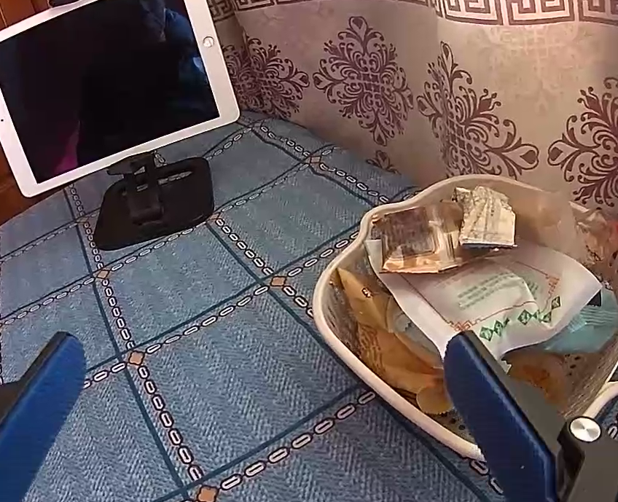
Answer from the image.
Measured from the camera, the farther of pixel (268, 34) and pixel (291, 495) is pixel (268, 34).
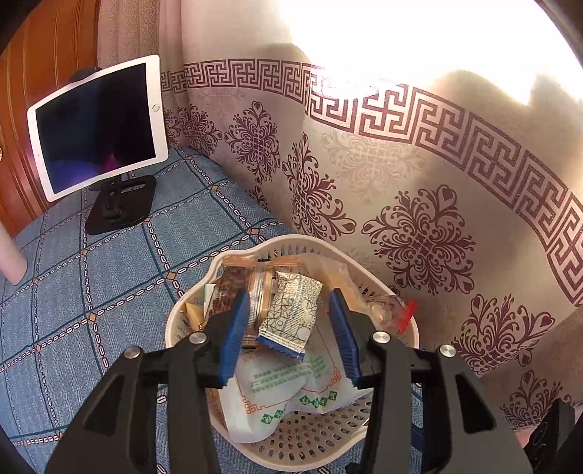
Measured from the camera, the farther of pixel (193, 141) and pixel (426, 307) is pixel (193, 141).
